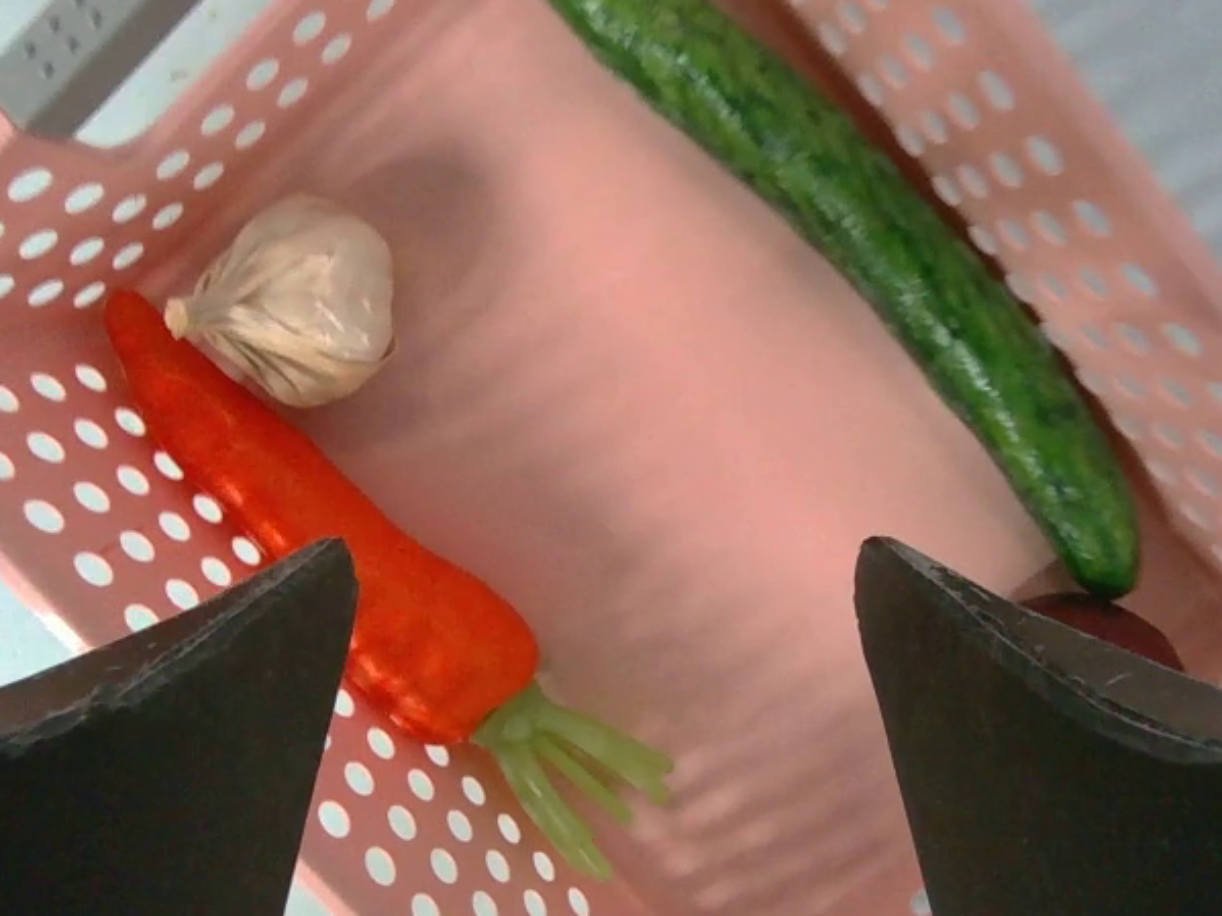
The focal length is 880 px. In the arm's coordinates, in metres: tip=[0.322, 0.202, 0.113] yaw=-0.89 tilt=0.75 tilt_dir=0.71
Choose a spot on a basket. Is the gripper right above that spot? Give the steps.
Basket: pixel (645, 427)
Spot straight below the gripper: (615, 466)
Error right in the picture ≈ 0.009 m
Error up in the picture ≈ 0.011 m
Picture right, in the arm's axes = (cos(yaw), sin(yaw)) = (cos(-0.89), sin(-0.89)) = (0.629, -0.777)
Picture up, in the arm's axes = (-sin(yaw), cos(yaw)) = (0.777, 0.629)
Move = error right × picture right + error up × picture up = 0.009 × (0.629, -0.777) + 0.011 × (0.777, 0.629) = (0.014, 0.000) m
Target = tip + move = (0.322, 0.202) + (0.014, 0.000) = (0.336, 0.202) m
Length of the move = √(0.014² + 0.000²) = 0.014 m
Lined up (within 0.02 m)? 0.014 < 0.02, so yes
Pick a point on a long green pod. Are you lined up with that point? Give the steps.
Long green pod: pixel (710, 78)
Spot straight below the gripper: (615, 466)
Error right in the picture ≈ 0.022 m
Error up in the picture ≈ 0.094 m
Picture right, in the arm's axes = (cos(yaw), sin(yaw)) = (cos(-0.89), sin(-0.89)) = (0.629, -0.777)
Picture up, in the arm's axes = (-sin(yaw), cos(yaw)) = (0.777, 0.629)
Move = error right × picture right + error up × picture up = 0.022 × (0.629, -0.777) + 0.094 × (0.777, 0.629) = (0.087, 0.042) m
Target = tip + move = (0.322, 0.202) + (0.087, 0.042) = (0.409, 0.244) m
Length of the move = √(0.087² + 0.042²) = 0.097 m
Lined up (within 0.02 m)? 0.097 ≥ 0.02, so no
